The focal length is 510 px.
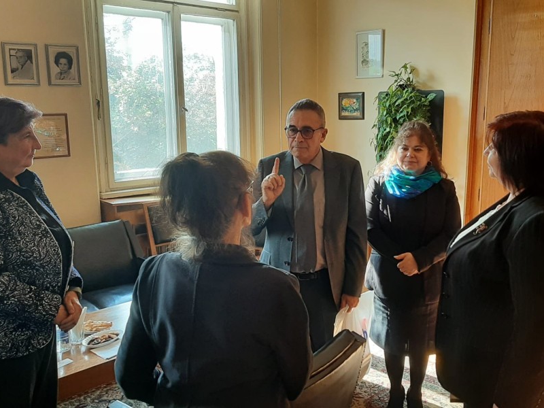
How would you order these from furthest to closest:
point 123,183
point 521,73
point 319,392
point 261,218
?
1. point 123,183
2. point 521,73
3. point 261,218
4. point 319,392

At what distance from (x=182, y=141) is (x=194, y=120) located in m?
0.25

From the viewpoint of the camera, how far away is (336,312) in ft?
7.26

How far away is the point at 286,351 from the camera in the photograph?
3.73 feet

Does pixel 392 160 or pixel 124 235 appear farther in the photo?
pixel 124 235

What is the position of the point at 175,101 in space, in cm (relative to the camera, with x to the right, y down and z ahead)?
(-81, -86, 430)

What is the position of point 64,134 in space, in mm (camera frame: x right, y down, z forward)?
(-1485, -496, 3732)

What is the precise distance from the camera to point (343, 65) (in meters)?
4.70

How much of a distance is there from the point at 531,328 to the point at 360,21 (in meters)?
3.78

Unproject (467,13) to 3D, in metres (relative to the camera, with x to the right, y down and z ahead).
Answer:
(1.46, -1.42, 3.70)

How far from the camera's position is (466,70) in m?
3.75

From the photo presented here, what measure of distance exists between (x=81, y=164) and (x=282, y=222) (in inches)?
88.9

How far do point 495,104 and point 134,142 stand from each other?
2.83 meters

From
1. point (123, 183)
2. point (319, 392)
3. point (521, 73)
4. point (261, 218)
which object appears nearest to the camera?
point (319, 392)

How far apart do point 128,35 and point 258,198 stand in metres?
2.57

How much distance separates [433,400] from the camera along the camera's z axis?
2515mm

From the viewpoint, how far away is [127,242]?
377 centimetres

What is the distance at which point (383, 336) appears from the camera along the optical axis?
2.35 meters

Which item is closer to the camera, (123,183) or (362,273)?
(362,273)

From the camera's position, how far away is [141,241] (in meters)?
4.06

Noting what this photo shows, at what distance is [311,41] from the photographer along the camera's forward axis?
4857 mm

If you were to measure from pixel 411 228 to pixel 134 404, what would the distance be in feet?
5.39

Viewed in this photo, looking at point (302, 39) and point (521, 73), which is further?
point (302, 39)
